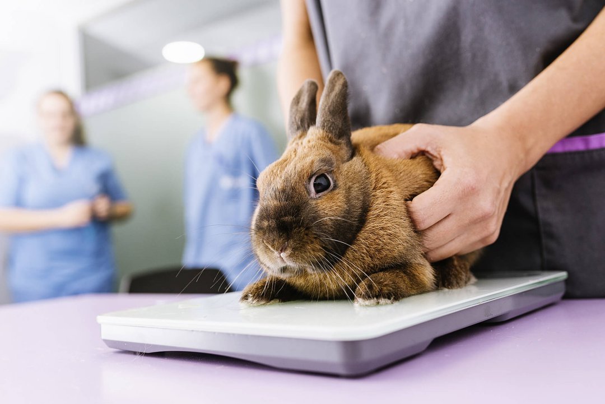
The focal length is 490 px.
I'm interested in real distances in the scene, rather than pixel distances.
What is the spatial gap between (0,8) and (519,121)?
4.02 m

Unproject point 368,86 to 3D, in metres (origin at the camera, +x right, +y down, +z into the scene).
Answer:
(0.14, -0.25, 1.05)

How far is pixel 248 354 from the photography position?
48 centimetres

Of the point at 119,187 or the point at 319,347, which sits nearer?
the point at 319,347

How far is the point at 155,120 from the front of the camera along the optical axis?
3.46m

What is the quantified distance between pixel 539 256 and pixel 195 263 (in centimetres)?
224

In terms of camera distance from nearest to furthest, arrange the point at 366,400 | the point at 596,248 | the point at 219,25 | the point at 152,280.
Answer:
the point at 366,400, the point at 596,248, the point at 152,280, the point at 219,25

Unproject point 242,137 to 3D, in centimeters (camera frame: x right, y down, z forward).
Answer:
(-33, -36, 275)

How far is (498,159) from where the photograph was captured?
72 centimetres

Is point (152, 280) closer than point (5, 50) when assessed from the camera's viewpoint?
Yes

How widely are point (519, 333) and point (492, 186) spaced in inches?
8.3

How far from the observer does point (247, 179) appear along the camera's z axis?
271cm

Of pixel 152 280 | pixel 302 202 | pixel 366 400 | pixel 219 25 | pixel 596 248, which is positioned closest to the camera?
pixel 366 400

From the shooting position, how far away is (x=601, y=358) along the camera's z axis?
0.47 meters

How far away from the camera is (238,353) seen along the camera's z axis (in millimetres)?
487

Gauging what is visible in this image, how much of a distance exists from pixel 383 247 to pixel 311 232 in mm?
108

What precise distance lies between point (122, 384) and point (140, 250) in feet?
10.4

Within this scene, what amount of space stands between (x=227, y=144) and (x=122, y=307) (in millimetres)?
1732

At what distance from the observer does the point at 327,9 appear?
1073 mm

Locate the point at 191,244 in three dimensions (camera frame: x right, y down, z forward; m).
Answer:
(-0.67, 0.26, 2.97)

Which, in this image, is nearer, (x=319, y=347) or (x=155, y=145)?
(x=319, y=347)

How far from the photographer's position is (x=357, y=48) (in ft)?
3.41

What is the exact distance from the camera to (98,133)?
3779 millimetres
